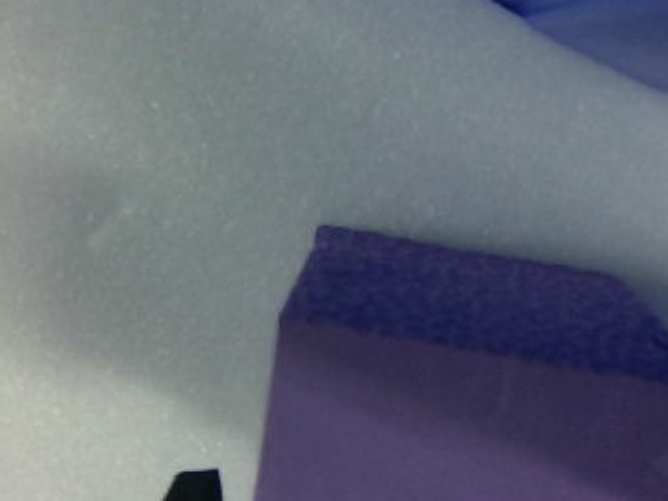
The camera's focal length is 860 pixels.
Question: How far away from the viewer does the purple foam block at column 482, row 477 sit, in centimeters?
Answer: 11.6

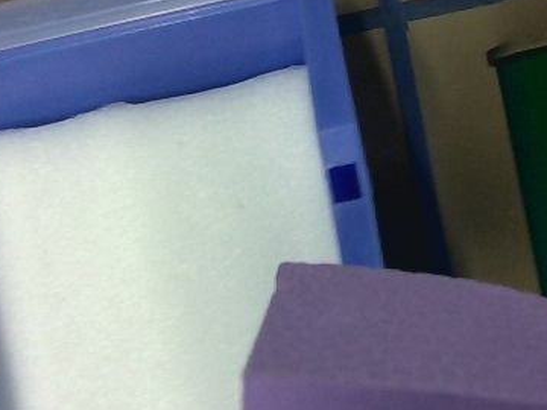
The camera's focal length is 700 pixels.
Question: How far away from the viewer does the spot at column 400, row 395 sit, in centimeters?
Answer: 9.5

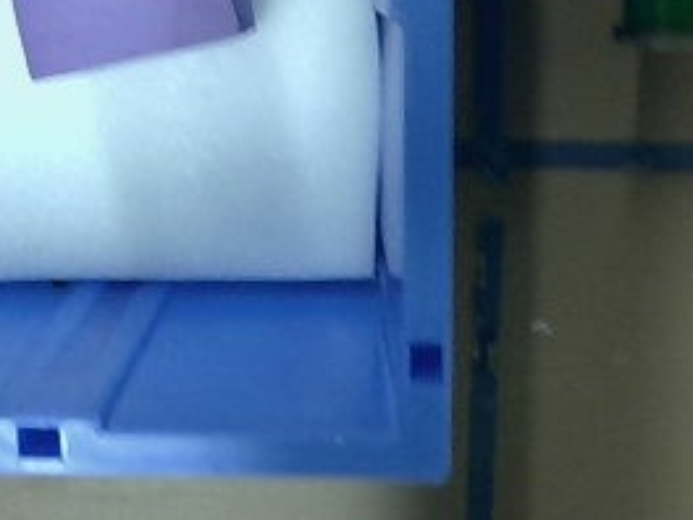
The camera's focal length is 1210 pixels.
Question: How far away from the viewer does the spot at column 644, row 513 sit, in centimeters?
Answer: 45.4

